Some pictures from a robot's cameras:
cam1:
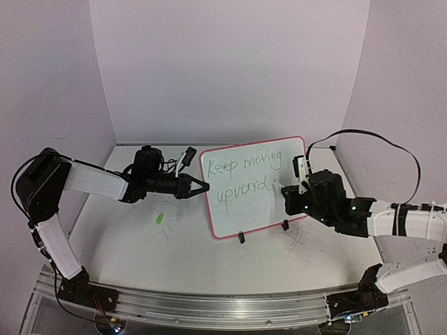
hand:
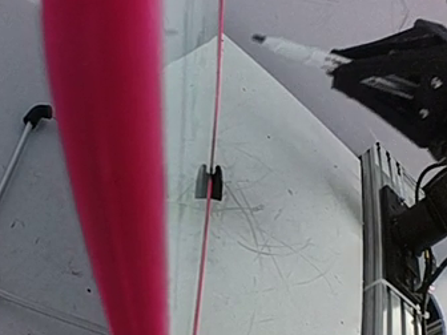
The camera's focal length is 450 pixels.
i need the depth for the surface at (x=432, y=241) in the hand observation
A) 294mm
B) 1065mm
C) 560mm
C
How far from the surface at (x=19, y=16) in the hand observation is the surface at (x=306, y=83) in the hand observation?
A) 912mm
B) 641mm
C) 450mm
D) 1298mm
C
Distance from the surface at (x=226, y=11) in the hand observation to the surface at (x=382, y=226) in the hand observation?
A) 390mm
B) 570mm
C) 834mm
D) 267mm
A
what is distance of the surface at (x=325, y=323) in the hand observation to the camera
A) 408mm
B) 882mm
A
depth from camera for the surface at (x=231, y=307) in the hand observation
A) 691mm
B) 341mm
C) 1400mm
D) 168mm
B
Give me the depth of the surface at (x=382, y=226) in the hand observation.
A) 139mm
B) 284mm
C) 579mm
C
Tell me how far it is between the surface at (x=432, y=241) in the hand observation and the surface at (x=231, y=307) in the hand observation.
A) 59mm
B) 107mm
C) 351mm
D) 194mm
C
